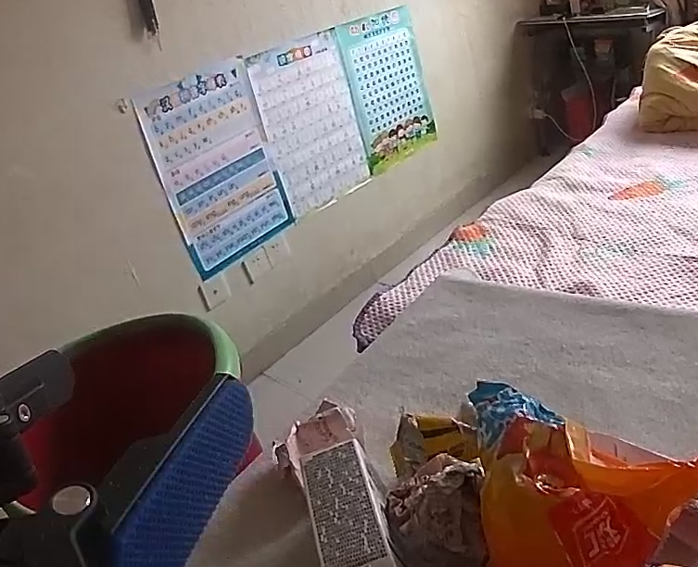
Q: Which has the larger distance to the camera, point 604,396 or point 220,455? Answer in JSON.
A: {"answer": "point 604,396"}
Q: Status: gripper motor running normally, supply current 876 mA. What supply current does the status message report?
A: 876 mA
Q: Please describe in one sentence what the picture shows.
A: The picture shows crumpled packaging and a small box on a grey cloth surface beside a round bin, with a patterned bed cover and three wall posters in the background.
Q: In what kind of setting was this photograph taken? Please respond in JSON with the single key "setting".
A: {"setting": "bedroom"}
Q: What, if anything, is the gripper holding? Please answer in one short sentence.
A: The gripper does not appear to be holding anything.
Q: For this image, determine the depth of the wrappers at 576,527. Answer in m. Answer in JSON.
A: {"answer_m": 0.208}
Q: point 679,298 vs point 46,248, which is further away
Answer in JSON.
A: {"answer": "point 46,248"}
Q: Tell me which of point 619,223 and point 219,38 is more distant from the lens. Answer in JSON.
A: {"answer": "point 219,38"}
